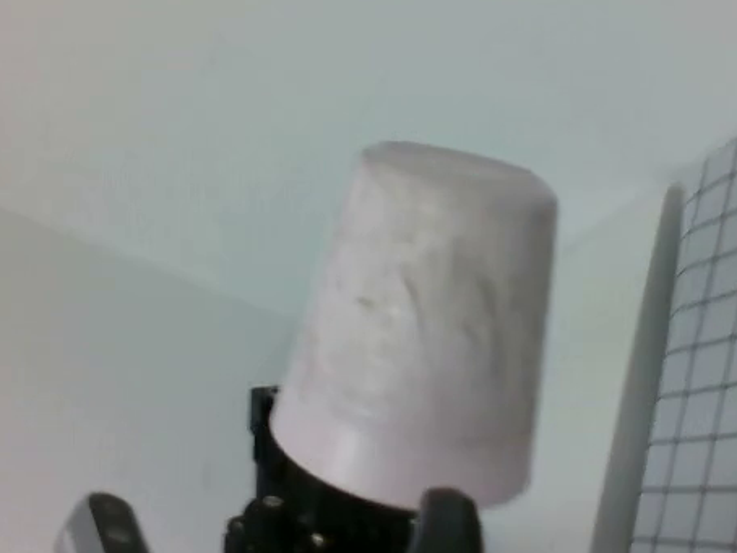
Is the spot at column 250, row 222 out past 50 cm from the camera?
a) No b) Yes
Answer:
b)
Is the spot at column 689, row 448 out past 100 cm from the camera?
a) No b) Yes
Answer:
a)
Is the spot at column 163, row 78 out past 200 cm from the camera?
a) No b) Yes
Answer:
a)
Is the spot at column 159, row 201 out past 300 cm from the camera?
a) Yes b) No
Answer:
b)
